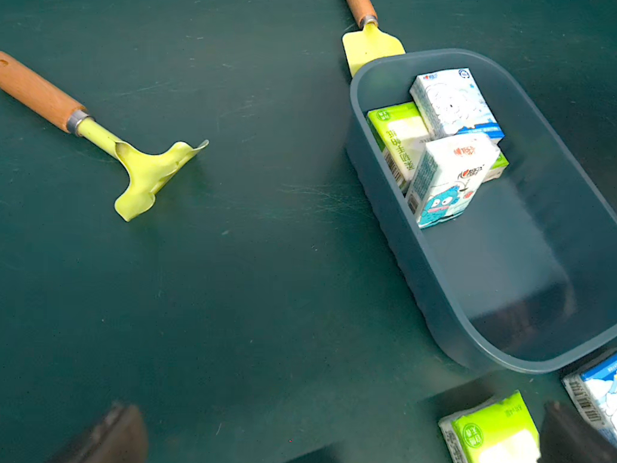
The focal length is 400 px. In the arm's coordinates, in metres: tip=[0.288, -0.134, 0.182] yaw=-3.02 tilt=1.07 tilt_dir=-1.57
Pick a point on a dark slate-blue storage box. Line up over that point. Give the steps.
Dark slate-blue storage box: at (550, 290)
Spot straight below the gripper: (278, 440)
Offset right in the image ~ 0.206 m
Offset up in the image ~ 0.096 m
Image right, in the arm's axes = (cos(yaw), sin(yaw)) = (cos(-3.02), sin(-3.02)) = (-0.993, -0.121)
Image up, in the arm's axes = (-sin(yaw), cos(yaw)) = (0.121, -0.993)
Move = offset right * image right + offset up * image up = 0.206 * (-0.993, -0.121) + 0.096 * (0.121, -0.993) = (-0.193, -0.120) m
Target = tip + move = (0.288, -0.134) + (-0.193, -0.120) = (0.095, -0.254) m
Length of the move = sqrt((-0.193)**2 + (-0.120)**2) = 0.227 m
Already lined up (within 0.02 m)? 0.227 >= 0.02, so no
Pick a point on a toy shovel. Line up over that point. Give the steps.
Toy shovel: at (365, 36)
Spot straight below the gripper: (278, 440)
Offset right in the image ~ 0.057 m
Offset up in the image ~ 0.324 m
Image right, in the arm's axes = (cos(yaw), sin(yaw)) = (cos(-3.02), sin(-3.02)) = (-0.993, -0.121)
Image up, in the arm's axes = (-sin(yaw), cos(yaw)) = (0.121, -0.993)
Move = offset right * image right + offset up * image up = 0.057 * (-0.993, -0.121) + 0.324 * (0.121, -0.993) = (-0.017, -0.329) m
Target = tip + move = (0.288, -0.134) + (-0.017, -0.329) = (0.271, -0.463) m
Length of the move = sqrt((-0.017)**2 + (-0.329)**2) = 0.329 m
Already lined up (within 0.02 m)? 0.329 >= 0.02, so no
